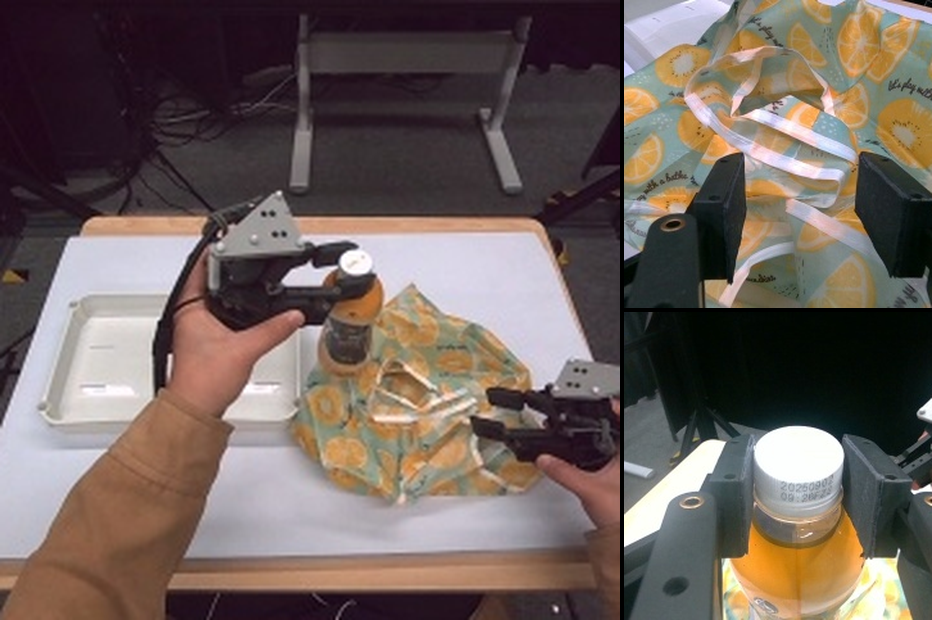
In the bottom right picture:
Please determine how far apart pixel (670, 424) and the bottle at pixel (799, 562) are. The distance is about 153.6 centimetres.
I want to know how far the bottle at pixel (799, 562) is from the camera. It's 10.7 centimetres away.
Say how far pixel (918, 564) is from pixel (715, 537). 5.1 centimetres
